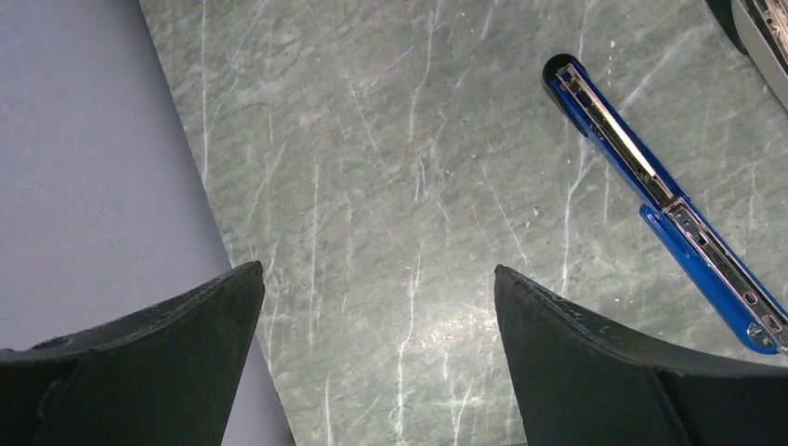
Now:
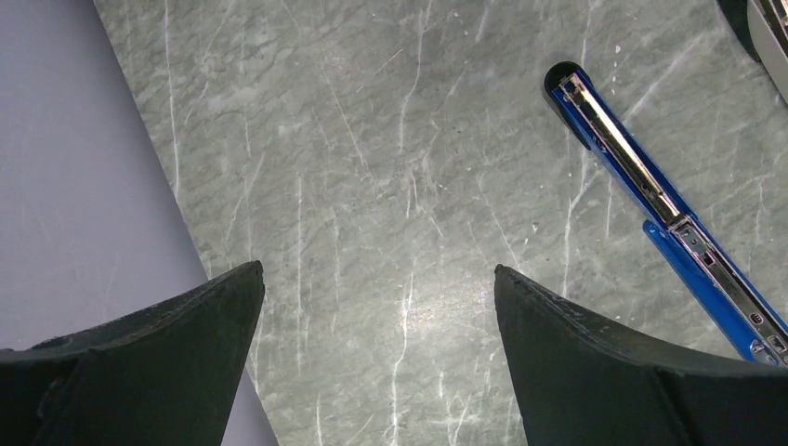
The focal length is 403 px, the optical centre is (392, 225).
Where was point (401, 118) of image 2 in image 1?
[412, 109]
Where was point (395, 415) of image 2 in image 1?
[401, 396]
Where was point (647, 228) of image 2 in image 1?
[643, 212]
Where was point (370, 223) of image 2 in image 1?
[381, 207]
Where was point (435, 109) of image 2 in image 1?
[443, 100]
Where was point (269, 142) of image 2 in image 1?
[290, 132]
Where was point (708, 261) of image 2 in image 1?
[702, 242]
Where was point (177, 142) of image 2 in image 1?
[207, 132]
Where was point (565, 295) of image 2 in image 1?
[565, 279]
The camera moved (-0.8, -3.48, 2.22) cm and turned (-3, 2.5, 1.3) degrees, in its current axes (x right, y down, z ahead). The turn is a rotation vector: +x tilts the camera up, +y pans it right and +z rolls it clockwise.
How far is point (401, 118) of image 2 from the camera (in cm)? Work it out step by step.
Same point in image 1: (412, 109)
Lens distortion: small
Without the rotation = (412, 109) rotated by (3, -2.5, -1.3) degrees = (392, 86)
Disparity in y = 86 − 118 = -32 px
Pixels from centre = 86 − 225 = -139 px
Depth = (focal length × move down − pixels from centre × move ahead) / disparity = (403 × (-3.48) − (-139) × 2.22) / (-32) = (-1402.44 − (-308.58)) / (-32) = -1093.86 / (-32) = 34.2 cm
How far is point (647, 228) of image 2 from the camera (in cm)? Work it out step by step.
Same point in image 1: (643, 212)
Lens distortion: small
Without the rotation = (643, 212) rotated by (3, -2.5, -1.3) degrees = (619, 186)
Disparity in y = 186 − 228 = -42 px
Pixels from centre = 186 − 225 = -39 px
Depth = (focal length × move down − pixels from centre × move ahead) / disparity = (403 × (-3.48) − (-39) × 2.22) / (-42) = (-1402.44 − (-86.58)) / (-42) = -1315.86 / (-42) = 31.3 cm
